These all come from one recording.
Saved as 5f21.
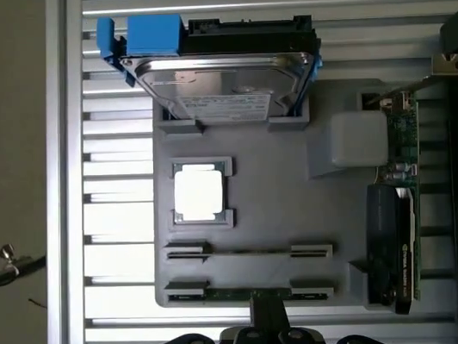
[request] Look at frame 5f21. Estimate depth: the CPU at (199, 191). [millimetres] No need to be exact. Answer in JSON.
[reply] {"value_mm": 302}
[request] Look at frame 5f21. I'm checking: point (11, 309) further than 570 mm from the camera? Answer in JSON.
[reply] {"value": true}
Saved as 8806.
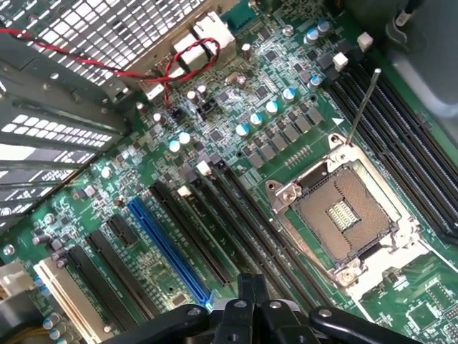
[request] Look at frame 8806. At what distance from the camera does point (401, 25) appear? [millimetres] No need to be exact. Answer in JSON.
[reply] {"value_mm": 173}
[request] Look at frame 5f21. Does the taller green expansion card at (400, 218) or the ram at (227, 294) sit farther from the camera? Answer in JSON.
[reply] {"value": "ram"}
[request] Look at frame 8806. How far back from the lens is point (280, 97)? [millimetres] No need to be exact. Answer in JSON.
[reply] {"value_mm": 205}
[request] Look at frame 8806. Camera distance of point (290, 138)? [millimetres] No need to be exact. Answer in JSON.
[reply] {"value_mm": 198}
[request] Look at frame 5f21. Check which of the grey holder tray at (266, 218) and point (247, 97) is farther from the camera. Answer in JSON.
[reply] {"value": "grey holder tray at (266, 218)"}
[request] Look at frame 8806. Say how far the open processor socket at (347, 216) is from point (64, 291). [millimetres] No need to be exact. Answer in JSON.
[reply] {"value_mm": 212}
